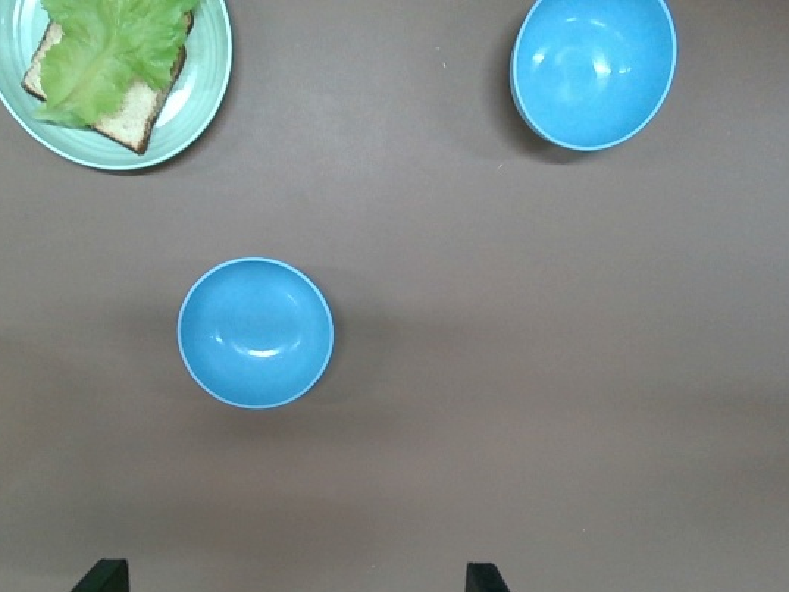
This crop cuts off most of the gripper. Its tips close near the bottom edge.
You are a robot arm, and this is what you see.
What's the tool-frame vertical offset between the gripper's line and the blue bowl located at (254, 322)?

up by 6 cm

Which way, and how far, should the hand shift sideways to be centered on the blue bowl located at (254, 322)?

left by 7 cm

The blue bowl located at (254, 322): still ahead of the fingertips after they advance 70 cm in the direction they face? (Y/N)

N

